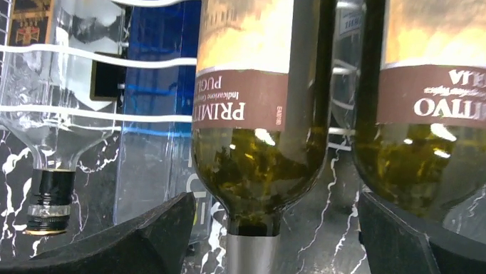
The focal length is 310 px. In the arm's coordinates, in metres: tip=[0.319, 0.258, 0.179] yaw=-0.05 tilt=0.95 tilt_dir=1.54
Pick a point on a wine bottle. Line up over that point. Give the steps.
Wine bottle: at (431, 100)
Going straight down, the gripper lands at: (276, 198)
Offset right in the image ≈ 0.068 m
Offset up in the image ≈ 0.042 m
Image right, in the arm's axes = (cos(yaw), sin(yaw)) = (cos(-0.05), sin(-0.05)) = (0.999, -0.050)
Image up, in the arm's axes = (-sin(yaw), cos(yaw)) = (0.050, 0.999)
Move = offset right · image right + offset up · image up = 0.068 · (0.999, -0.050) + 0.042 · (0.050, 0.999) = (0.070, 0.039) m
Goal = tip + move = (0.319, 0.258) + (0.070, 0.039) = (0.389, 0.297) m
Length of the move = √(0.070² + 0.039²) = 0.080 m
Lined up to begin with (within 0.02 m)? 0.080 ≥ 0.02, so no
